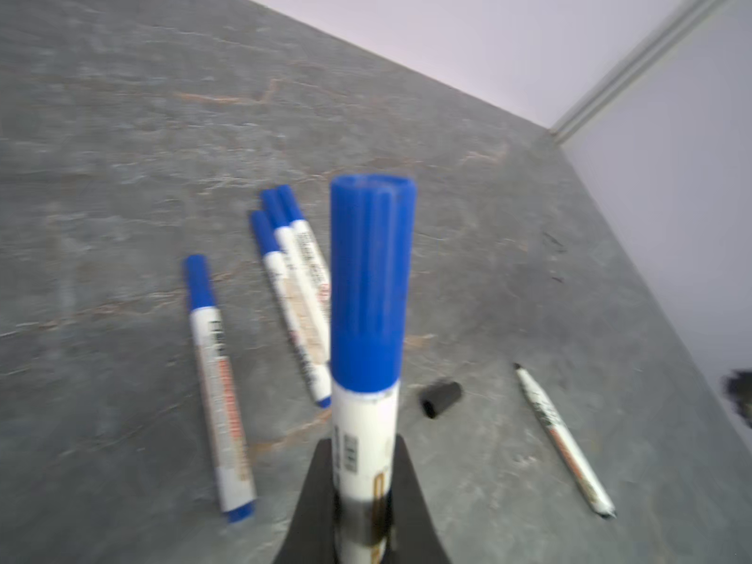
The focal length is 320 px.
Question: What is the maximum extent of the blue cap seen at <373, 200> in cm? Leave out the unit.
Answer: 3.6

Question: Give your best guess for how wide the blue cap seen at <373, 200> is. Measure in cm. Leave out the unit.
Answer: 1.3

Question: What's the straight distance from the black cap seen at <439, 396> over to the white pen seen at <570, 453> in cm? Leave out the unit.
Answer: 13.8

